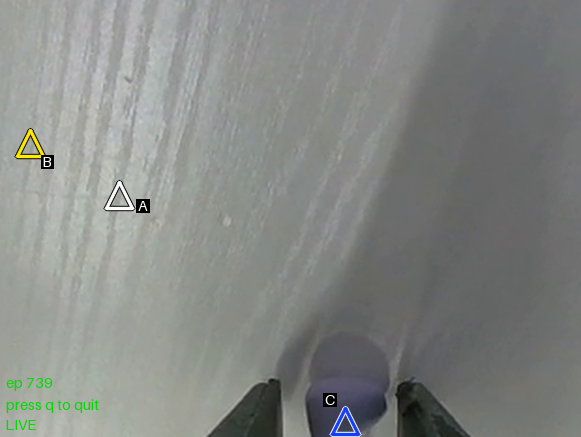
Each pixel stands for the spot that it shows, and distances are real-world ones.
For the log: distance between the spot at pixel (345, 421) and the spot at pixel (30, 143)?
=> About 7.9 centimeters
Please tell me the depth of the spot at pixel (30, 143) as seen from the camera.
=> About 14.2 centimeters
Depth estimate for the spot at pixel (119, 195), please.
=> About 14.3 centimeters
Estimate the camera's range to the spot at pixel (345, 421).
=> About 14.2 centimeters
